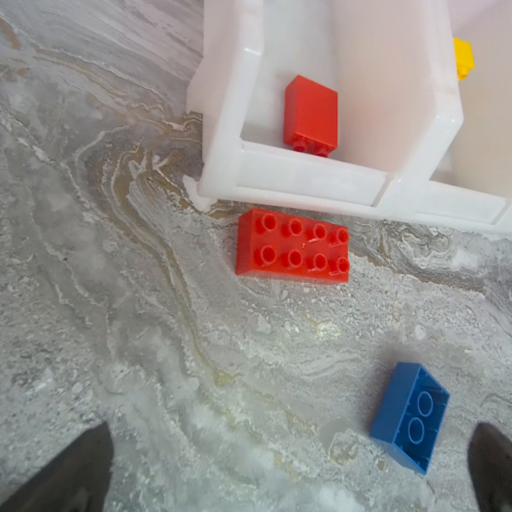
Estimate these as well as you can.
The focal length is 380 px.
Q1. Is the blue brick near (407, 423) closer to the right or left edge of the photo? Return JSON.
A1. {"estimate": "right"}

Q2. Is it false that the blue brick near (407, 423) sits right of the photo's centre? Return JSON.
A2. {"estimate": "no"}

